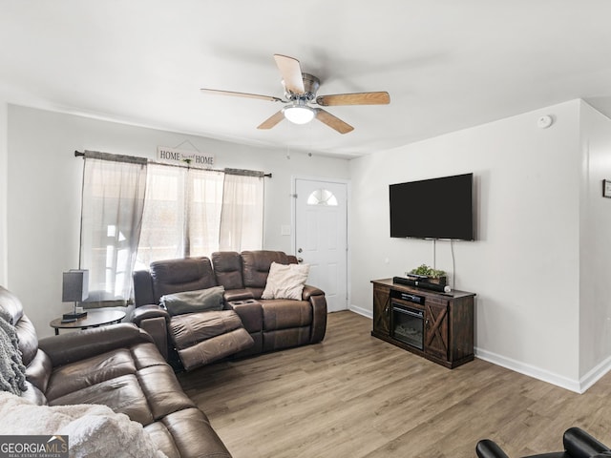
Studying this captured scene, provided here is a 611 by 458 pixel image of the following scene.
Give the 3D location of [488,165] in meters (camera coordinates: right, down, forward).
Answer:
(1.96, -0.68, 3.22)

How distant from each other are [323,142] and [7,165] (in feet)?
11.1

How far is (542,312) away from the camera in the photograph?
2818 millimetres

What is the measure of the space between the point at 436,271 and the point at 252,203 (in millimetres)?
2539

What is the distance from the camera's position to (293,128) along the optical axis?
11.5 ft

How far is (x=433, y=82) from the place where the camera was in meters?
2.38

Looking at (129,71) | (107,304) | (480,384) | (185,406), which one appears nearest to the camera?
(185,406)

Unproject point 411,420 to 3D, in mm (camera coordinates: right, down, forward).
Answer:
(773, 1390, 2186)

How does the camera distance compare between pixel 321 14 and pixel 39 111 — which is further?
pixel 39 111

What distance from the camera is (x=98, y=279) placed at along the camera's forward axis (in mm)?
3242

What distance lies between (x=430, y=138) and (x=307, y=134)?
1.56 metres

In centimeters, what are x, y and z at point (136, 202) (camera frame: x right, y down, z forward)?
(-192, -30, 342)

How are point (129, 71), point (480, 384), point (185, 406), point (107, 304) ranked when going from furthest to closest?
point (107, 304) > point (480, 384) > point (129, 71) > point (185, 406)

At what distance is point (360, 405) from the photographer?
7.80 feet

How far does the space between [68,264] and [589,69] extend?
4.85 m

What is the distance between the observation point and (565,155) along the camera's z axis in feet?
8.75

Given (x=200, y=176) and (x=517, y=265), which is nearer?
(x=517, y=265)

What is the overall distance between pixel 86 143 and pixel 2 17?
1743mm

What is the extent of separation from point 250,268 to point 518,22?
11.1 feet

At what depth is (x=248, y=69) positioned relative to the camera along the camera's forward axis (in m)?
2.17

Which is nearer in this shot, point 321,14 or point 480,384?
point 321,14

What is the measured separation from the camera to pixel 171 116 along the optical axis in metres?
3.16

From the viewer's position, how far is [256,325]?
3.25 metres
